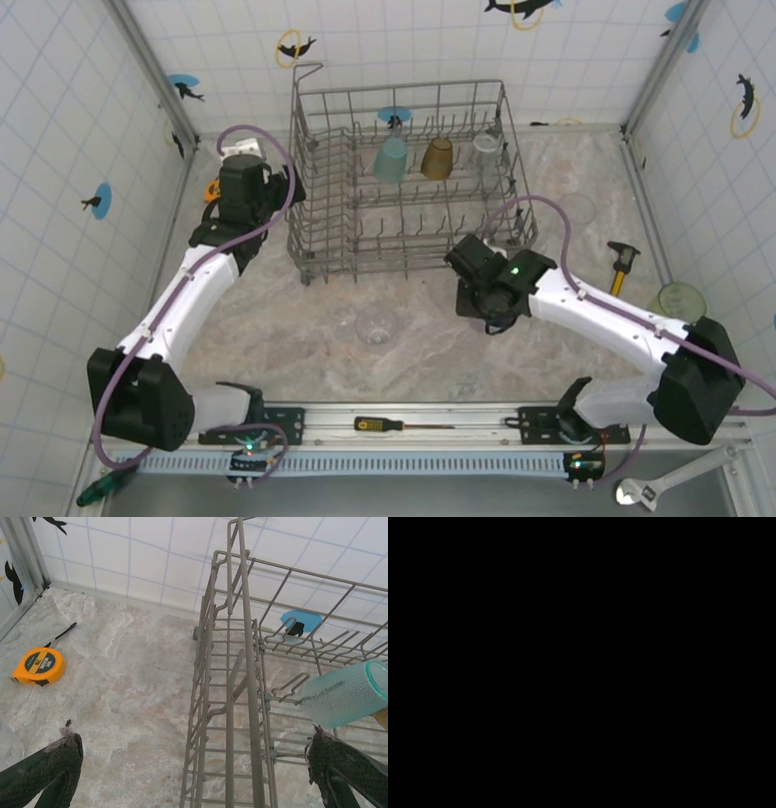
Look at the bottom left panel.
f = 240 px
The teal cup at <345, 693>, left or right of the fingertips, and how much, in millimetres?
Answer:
Around 189 mm to the right.
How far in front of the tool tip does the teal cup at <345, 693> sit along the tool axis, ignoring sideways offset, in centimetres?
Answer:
It's 17.6 cm.
